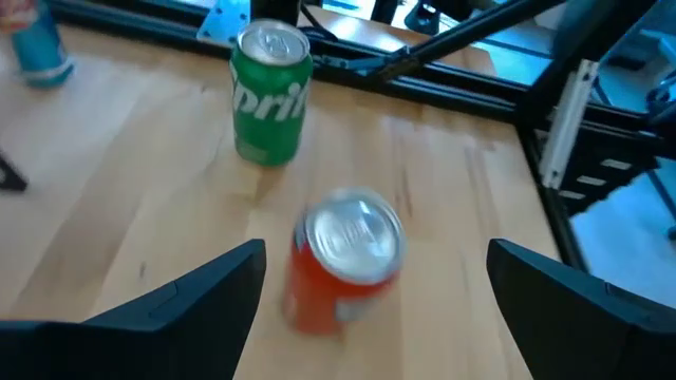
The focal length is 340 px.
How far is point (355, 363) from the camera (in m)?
0.263
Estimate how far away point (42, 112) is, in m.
0.323
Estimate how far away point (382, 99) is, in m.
0.448
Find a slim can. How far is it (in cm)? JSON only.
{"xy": [26, 22], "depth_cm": 29.2}
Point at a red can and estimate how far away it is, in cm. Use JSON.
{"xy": [349, 242], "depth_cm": 18.7}
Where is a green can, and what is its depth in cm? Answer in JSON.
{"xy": [270, 61], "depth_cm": 25.1}
